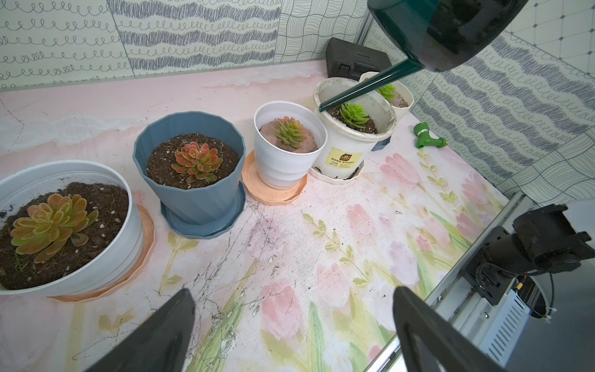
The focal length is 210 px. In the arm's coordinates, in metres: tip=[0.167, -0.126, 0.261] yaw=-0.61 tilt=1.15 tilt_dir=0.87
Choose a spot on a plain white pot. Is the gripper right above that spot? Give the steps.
Plain white pot: at (284, 167)
Where the gripper would land: (259, 339)
Gap right in the picture ≈ 0.014 m
Gap up in the picture ≈ 0.212 m
Picture right, in the arm's axes = (cos(yaw), sin(yaw)) = (cos(-0.61), sin(-0.61)) = (0.820, -0.573)
Picture up, in the arm's axes = (-sin(yaw), cos(yaw)) = (0.573, 0.820)
Move = gap right * picture right + gap up * picture up = 0.014 * (0.820, -0.573) + 0.212 * (0.573, 0.820) = (0.133, 0.166) m
Goal = tip + move = (0.167, -0.126) + (0.133, 0.166) = (0.300, 0.040) m
Length of the move = sqrt(0.133^2 + 0.166^2) = 0.213 m
Lined up (within 0.02 m)? 0.213 >= 0.02, so no
